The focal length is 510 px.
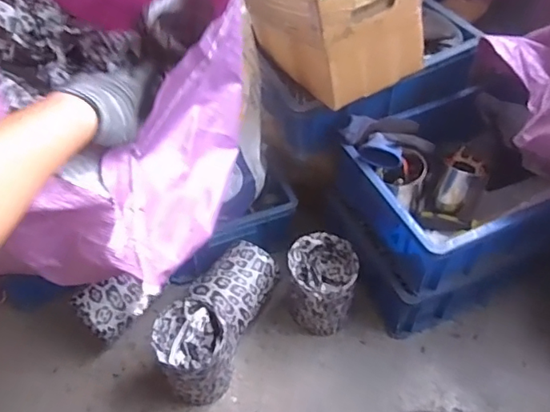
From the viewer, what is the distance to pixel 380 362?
3.249 feet

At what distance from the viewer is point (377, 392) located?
0.963 meters

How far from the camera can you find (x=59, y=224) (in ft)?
1.699

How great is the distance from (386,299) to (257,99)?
1.473 ft

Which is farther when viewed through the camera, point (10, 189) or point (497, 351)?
point (497, 351)

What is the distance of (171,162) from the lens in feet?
2.142

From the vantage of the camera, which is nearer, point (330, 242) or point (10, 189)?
point (10, 189)

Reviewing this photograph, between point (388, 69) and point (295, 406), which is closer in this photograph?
point (388, 69)

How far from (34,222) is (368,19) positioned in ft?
1.872

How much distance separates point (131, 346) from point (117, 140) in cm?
56.9

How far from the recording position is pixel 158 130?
627 mm

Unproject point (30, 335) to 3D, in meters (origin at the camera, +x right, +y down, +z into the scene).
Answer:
(-0.510, 0.269, 1.048)

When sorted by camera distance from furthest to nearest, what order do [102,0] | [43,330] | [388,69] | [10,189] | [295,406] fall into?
[43,330] → [295,406] → [388,69] → [102,0] → [10,189]

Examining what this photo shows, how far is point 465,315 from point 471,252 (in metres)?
0.225

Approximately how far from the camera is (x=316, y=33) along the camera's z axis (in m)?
0.764

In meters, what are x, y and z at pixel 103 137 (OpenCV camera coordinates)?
(-0.188, -0.075, 0.538)

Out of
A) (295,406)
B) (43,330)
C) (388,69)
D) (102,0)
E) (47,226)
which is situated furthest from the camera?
(43,330)

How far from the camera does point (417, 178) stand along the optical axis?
3.071 ft

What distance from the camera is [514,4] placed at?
1.288 meters

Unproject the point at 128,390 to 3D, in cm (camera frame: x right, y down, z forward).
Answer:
(-26.6, 32.8, 93.1)

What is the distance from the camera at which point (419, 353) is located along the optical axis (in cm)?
100.0

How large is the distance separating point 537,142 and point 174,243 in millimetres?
557

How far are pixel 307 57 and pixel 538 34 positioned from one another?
0.407 meters
